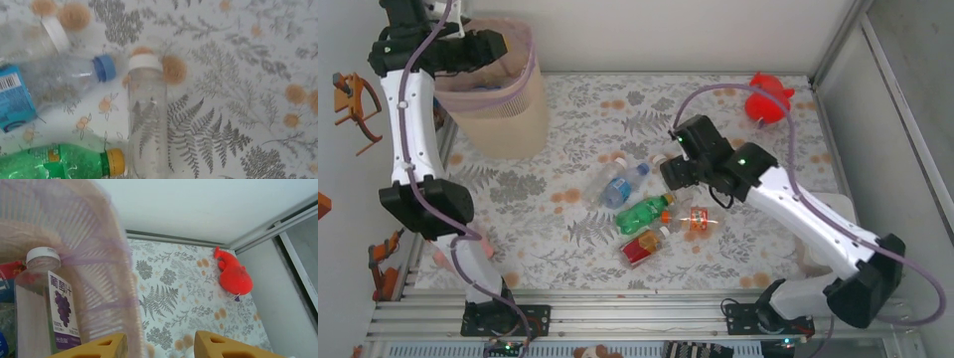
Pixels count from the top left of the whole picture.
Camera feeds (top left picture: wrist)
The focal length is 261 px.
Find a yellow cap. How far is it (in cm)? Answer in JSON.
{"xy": [116, 162], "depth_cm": 27.8}
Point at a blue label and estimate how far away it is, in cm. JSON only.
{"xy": [8, 97], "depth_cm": 24.0}
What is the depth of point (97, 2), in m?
0.351
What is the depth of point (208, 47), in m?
0.357
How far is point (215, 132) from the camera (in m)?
0.332
